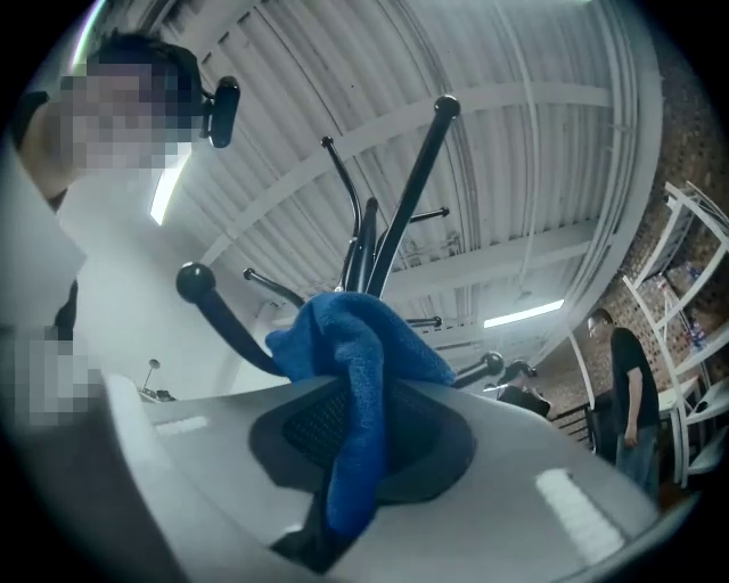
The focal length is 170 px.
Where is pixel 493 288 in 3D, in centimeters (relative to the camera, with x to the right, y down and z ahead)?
(191.2, -0.9, 230.6)

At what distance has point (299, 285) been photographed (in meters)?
2.788

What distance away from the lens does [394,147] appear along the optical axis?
1.189 meters

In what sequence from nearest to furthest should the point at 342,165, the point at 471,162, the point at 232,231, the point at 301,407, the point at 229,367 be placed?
the point at 301,407 < the point at 342,165 < the point at 471,162 < the point at 232,231 < the point at 229,367

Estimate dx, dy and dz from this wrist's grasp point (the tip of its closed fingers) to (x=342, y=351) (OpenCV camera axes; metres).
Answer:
(-0.008, -0.017, -0.011)

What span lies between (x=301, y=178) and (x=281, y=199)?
29.2 cm

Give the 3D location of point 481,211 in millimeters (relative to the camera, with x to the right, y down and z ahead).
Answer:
(1151, -803, 1497)

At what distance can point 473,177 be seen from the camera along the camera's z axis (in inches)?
49.69

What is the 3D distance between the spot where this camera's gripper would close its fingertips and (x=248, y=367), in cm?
367.9

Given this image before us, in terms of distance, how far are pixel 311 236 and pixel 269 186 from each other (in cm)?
74.9

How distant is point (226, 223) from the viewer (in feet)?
6.164

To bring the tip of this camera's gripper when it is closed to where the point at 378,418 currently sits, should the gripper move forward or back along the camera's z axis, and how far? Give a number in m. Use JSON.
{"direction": "back", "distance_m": 0.023}

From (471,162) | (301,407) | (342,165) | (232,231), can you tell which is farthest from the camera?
(232,231)

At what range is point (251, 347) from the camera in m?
0.083

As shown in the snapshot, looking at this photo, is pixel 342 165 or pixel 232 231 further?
pixel 232 231

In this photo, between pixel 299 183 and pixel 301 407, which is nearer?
pixel 301 407

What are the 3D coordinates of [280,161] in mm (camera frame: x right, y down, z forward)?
(-846, -1230, 1317)

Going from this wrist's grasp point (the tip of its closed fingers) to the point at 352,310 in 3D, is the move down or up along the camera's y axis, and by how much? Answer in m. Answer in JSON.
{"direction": "up", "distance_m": 0.040}

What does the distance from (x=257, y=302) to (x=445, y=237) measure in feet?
11.395

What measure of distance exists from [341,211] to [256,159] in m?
1.034

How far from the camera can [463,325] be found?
3.233 m

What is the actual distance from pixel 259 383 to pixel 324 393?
3.829 metres

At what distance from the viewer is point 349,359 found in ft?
0.307

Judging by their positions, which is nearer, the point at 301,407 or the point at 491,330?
the point at 301,407

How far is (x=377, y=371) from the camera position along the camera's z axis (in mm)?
93

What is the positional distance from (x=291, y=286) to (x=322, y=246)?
3.762 feet

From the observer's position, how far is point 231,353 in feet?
8.087
